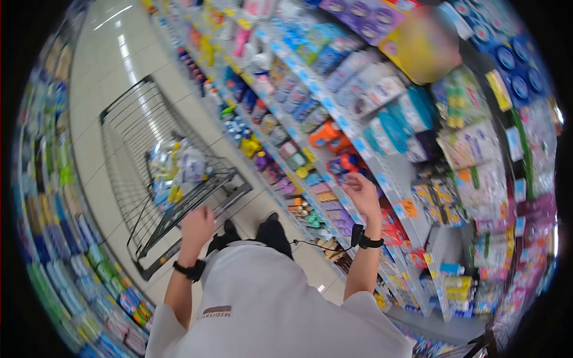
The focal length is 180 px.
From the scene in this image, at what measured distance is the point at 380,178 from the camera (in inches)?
23.96

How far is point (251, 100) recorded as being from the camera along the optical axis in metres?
0.986

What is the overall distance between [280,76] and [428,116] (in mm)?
633

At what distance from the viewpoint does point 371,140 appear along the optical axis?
54.7cm

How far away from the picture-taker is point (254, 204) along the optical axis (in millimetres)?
1463

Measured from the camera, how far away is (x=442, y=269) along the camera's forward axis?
24.26 inches

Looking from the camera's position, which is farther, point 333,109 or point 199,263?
point 333,109

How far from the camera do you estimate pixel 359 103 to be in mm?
528

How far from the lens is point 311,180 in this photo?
111.5 centimetres

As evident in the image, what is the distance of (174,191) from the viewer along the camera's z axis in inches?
33.64

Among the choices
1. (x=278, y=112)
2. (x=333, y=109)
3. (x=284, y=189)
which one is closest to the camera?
(x=333, y=109)

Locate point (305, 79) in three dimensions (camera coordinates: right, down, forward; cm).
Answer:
(5.5, -34.2, 57.3)

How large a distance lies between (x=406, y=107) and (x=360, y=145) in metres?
0.211

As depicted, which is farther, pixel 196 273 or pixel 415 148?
pixel 415 148

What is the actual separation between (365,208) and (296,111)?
1.738ft

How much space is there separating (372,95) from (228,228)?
1.323 metres

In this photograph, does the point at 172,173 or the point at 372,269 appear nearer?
the point at 372,269

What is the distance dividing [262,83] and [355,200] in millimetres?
670

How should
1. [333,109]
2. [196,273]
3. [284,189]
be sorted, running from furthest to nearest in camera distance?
[284,189] → [333,109] → [196,273]

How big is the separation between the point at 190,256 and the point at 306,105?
690 millimetres

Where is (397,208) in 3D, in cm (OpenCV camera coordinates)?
(42.2, 12.2, 62.2)

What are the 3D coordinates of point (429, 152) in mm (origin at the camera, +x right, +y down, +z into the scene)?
(563, -103, 579)

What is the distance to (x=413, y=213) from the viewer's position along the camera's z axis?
1.938 ft
